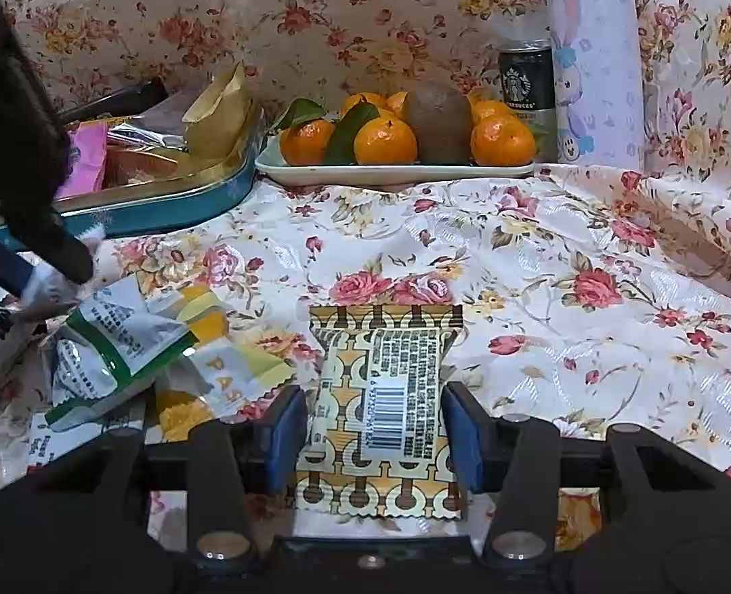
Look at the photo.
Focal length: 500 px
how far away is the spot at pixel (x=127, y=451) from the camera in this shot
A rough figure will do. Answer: Approx. 3 inches.
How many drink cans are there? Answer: There is one drink can.
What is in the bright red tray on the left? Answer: The tray on the left is teal, not bright red, and it holds several packets.
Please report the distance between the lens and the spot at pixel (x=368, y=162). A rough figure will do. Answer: Approx. 12 inches.
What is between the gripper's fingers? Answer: A patterned snack packet
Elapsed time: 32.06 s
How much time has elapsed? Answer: 32.06 s
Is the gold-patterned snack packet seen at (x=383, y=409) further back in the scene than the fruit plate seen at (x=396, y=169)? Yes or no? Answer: No.
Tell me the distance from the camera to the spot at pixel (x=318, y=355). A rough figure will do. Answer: Approx. 8 inches.
